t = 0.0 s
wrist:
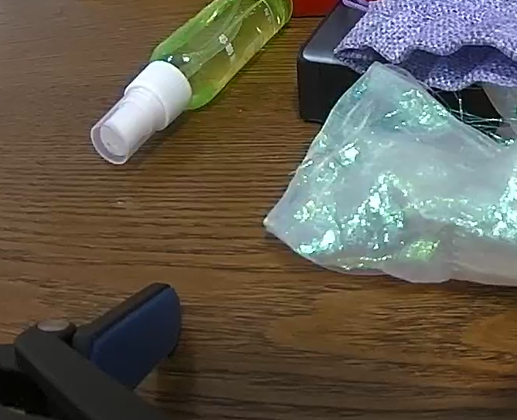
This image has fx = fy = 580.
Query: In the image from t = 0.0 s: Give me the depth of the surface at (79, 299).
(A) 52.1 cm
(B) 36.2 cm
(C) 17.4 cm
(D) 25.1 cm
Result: (C)
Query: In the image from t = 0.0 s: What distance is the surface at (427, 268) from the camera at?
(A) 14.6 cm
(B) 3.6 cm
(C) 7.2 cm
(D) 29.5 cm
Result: (A)
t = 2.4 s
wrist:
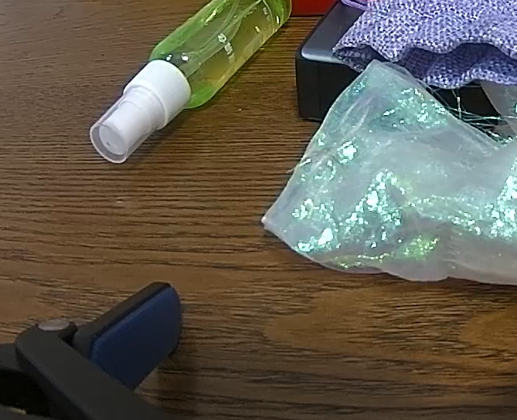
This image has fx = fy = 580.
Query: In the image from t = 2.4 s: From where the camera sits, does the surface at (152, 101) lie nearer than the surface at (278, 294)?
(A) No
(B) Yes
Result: (A)
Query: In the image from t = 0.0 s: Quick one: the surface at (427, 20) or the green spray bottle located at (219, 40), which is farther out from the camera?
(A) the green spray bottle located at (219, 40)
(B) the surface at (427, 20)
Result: (A)
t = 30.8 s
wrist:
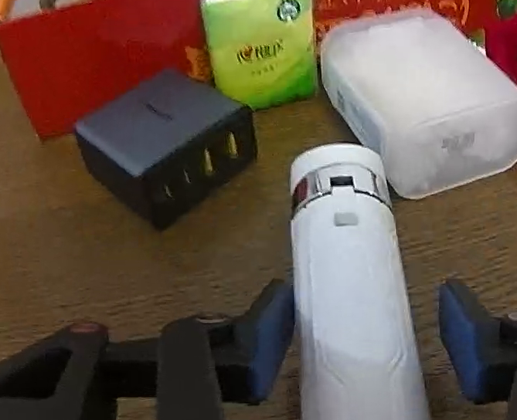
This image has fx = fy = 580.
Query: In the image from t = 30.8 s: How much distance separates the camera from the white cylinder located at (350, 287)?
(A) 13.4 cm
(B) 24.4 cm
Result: (A)
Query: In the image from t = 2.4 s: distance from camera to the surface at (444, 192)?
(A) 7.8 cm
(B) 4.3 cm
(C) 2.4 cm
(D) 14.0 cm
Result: (D)
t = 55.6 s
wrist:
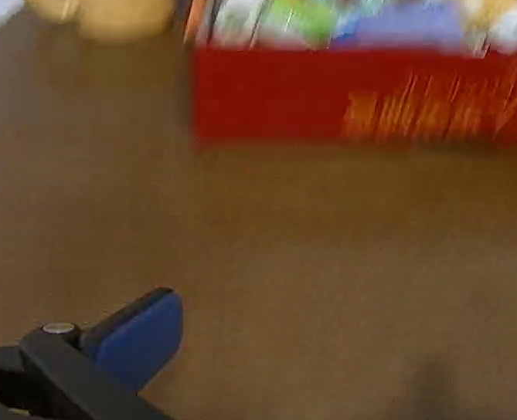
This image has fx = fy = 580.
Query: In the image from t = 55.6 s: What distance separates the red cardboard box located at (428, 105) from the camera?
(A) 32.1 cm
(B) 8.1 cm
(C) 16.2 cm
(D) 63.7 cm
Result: (A)
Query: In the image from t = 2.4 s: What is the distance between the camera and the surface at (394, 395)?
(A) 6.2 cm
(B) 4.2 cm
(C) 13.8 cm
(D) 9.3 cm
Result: (C)
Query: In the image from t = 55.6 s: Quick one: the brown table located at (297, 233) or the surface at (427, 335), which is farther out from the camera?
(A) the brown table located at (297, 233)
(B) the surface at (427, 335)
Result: (A)
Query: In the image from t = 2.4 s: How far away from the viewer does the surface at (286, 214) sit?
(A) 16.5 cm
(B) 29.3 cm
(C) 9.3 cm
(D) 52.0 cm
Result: (A)
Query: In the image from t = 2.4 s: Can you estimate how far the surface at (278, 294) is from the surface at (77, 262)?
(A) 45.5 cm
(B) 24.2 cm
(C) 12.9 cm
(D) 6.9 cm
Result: (D)
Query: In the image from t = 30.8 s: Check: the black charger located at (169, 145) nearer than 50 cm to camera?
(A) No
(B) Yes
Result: (B)
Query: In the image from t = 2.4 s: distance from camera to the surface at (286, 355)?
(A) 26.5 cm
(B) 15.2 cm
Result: (B)
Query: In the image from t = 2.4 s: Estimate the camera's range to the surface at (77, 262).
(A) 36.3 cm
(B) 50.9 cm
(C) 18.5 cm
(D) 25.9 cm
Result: (C)
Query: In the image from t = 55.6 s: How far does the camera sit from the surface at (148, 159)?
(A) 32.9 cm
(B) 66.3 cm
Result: (A)
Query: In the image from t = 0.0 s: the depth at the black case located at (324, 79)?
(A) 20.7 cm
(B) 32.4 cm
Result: (A)
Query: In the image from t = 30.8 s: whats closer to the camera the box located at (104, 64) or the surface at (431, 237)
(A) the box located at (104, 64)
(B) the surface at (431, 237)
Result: (B)
